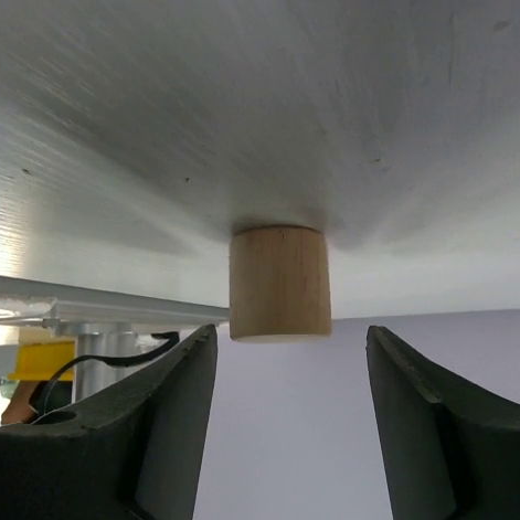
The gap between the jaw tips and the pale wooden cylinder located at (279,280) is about 39 mm.
